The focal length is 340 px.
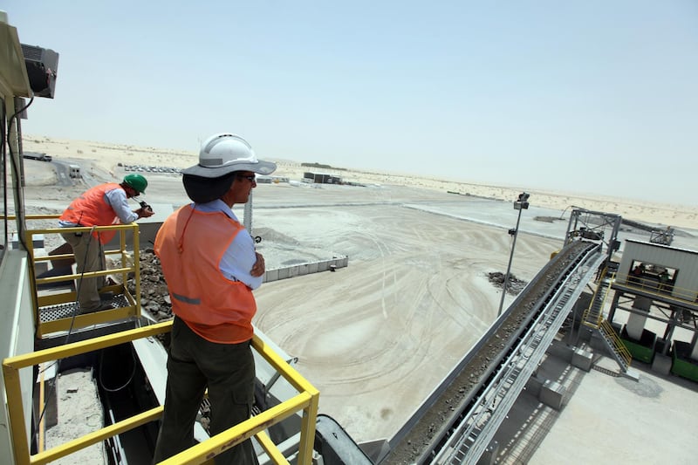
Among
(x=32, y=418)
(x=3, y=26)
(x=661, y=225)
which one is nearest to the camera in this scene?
(x=3, y=26)

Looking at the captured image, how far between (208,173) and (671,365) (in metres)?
18.7

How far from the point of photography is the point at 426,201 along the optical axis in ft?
192

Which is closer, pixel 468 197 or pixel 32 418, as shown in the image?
pixel 32 418

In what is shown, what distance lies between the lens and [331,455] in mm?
3107

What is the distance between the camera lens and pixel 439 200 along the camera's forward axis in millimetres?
63500

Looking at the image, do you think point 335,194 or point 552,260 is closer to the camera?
point 552,260

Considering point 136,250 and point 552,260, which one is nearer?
point 136,250

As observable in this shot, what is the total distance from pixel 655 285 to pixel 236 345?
733 inches

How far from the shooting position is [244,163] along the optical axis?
2.38 m

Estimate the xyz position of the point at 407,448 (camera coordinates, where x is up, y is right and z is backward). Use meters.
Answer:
(-4.48, 1.22, -7.06)

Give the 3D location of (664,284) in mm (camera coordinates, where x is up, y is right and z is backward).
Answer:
(-2152, 12966, -14000)

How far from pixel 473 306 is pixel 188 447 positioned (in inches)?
629

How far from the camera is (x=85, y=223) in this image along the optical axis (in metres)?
6.08

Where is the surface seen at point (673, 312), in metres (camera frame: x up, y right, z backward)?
(-3.38, 13.67, -14.36)

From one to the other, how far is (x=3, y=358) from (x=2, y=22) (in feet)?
8.59

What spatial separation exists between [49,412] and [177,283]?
16.4 ft

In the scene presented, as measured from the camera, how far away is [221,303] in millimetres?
2188

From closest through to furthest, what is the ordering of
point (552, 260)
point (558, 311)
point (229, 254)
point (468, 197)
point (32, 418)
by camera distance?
point (229, 254) < point (32, 418) < point (558, 311) < point (552, 260) < point (468, 197)

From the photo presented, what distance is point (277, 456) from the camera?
7.36 feet

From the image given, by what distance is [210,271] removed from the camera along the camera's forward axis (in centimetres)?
213

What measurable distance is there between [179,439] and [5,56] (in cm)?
373

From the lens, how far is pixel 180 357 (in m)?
2.49
